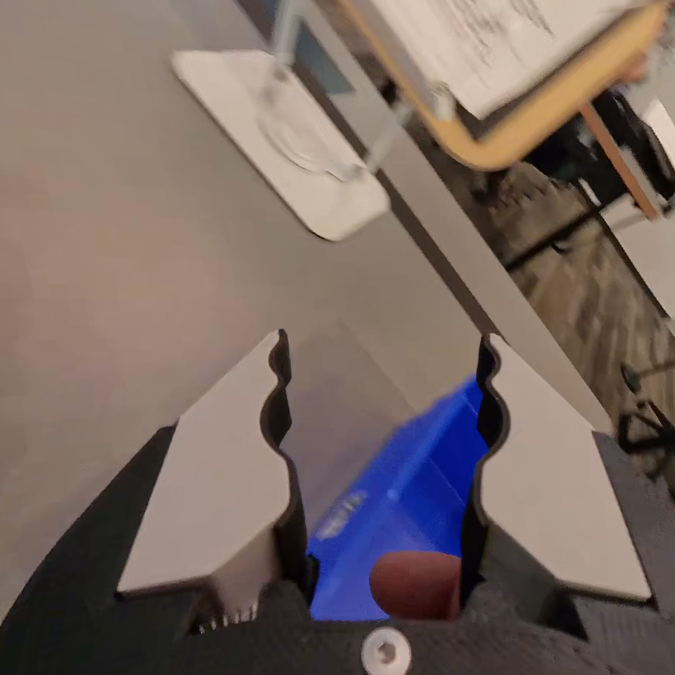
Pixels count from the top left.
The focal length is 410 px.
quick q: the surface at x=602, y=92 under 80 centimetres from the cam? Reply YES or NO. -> NO
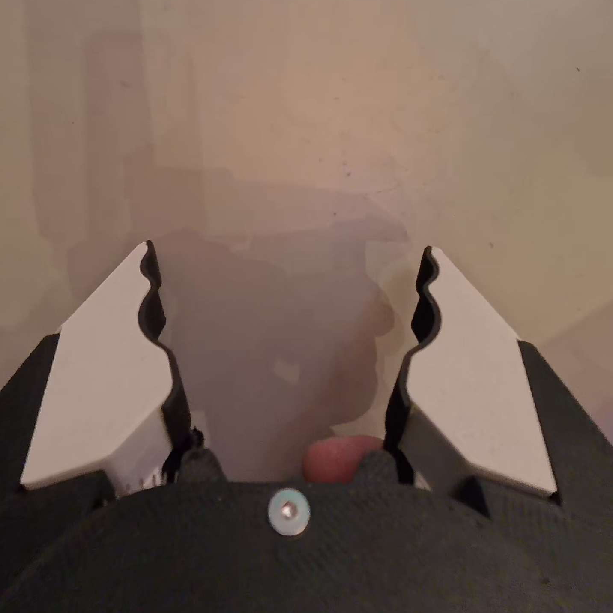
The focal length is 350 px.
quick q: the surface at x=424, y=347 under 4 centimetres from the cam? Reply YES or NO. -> NO
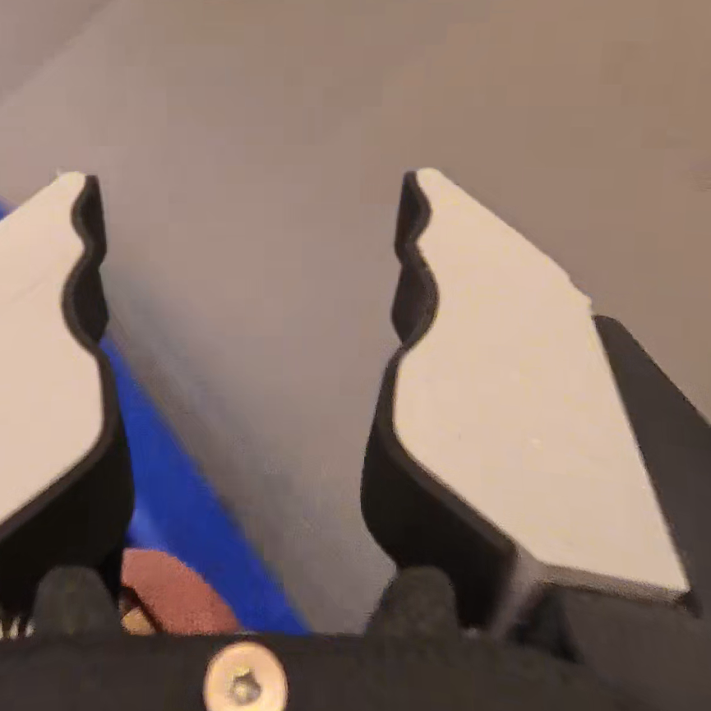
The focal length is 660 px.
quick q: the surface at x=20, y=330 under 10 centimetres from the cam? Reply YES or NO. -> YES
